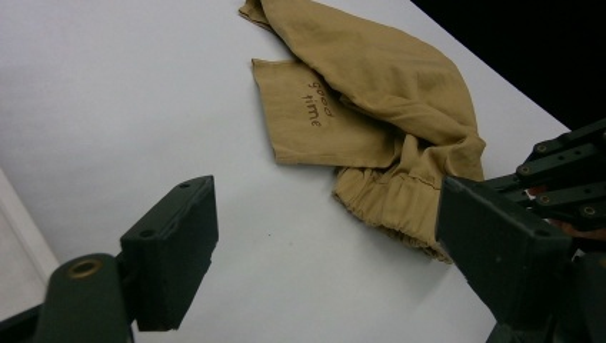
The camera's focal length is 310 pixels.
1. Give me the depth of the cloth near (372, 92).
About 27.8 cm.
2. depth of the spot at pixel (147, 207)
About 20.8 cm.
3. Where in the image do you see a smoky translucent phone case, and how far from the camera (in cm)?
No smoky translucent phone case visible.
